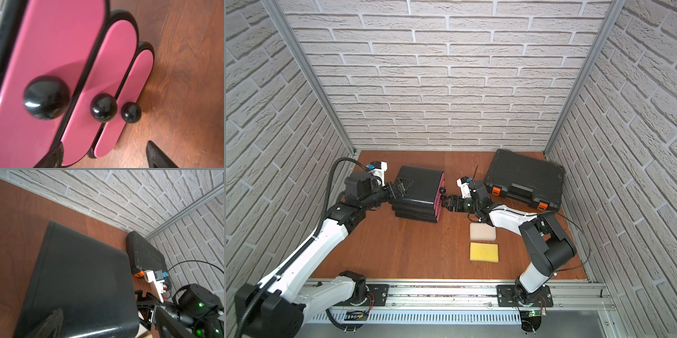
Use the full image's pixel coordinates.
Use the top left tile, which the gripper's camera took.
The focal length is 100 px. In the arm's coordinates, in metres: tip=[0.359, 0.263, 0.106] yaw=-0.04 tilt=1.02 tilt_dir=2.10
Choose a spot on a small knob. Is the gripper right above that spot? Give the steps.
Small knob: at (130, 112)
Spot straight below the gripper: (144, 139)
Gap right in the image ~ 0.002 m
Gap up in the image ~ 0.035 m
Image right, in the arm's axes = (cos(yaw), sin(yaw)) = (cos(-0.04), sin(-0.04)) = (0.999, -0.040)
Image up, in the arm's axes = (-sin(yaw), cos(yaw)) = (0.040, 0.999)
Move = gap right * image right + gap up * image up = 0.002 * (0.999, -0.040) + 0.035 * (0.040, 0.999) = (0.003, 0.035) m
New position = tip + move = (0.359, 0.263) + (0.003, 0.035) = (0.362, 0.298) m
Distance to move = sqrt(0.003**2 + 0.035**2) = 0.035 m
Lined up (within 0.02 m)? 0.035 >= 0.02, so no
